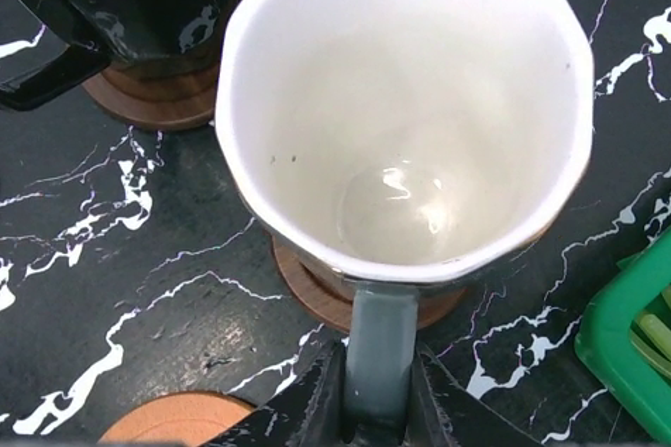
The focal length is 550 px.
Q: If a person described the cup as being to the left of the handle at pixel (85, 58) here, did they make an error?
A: yes
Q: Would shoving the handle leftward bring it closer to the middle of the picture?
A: no
